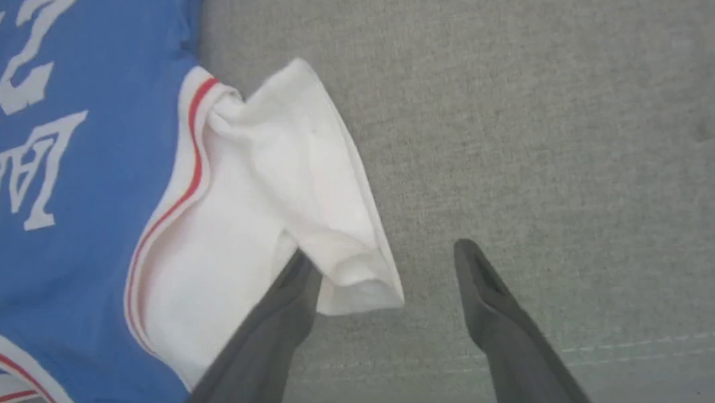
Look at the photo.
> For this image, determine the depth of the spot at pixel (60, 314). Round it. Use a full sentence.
The distance between the lens and the spot at pixel (60, 314) is 6 inches.
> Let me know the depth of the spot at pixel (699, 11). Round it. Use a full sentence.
From the viewpoint of this photo, the spot at pixel (699, 11) is 4 inches away.
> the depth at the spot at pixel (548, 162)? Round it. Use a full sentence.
The depth at the spot at pixel (548, 162) is 4 inches.
